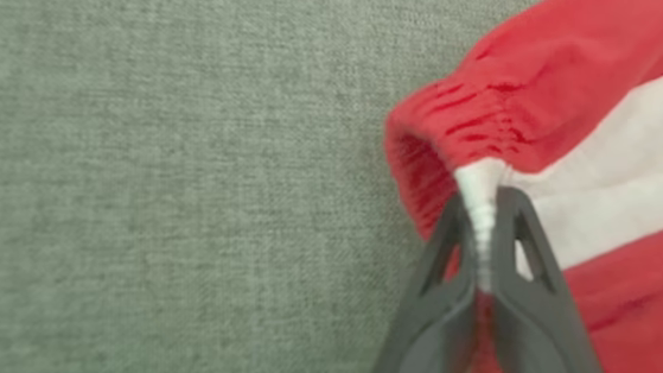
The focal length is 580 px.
depth of the surface at 128,320 (mm): 115
range the surface at 263,244 to the surface at 128,320 (mm): 27
distance from camera to the surface at 2,361 (mm): 110
